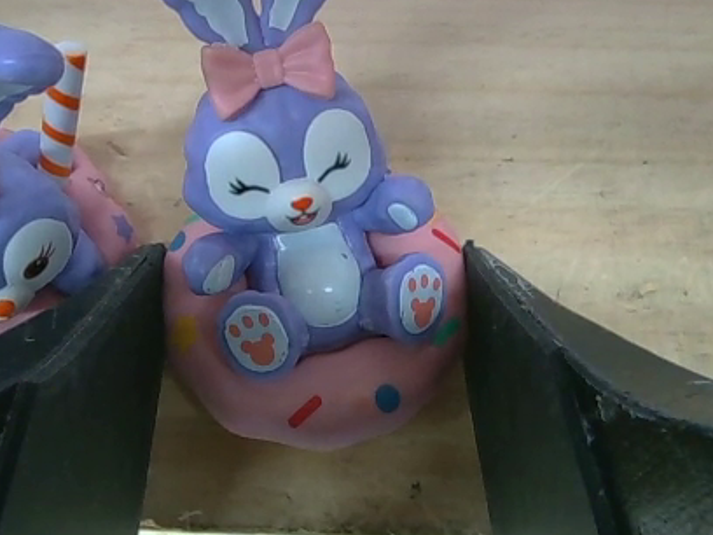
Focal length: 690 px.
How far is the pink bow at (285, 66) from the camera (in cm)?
11.3
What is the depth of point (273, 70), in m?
0.111
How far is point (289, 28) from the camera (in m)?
0.113
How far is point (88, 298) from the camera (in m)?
0.111
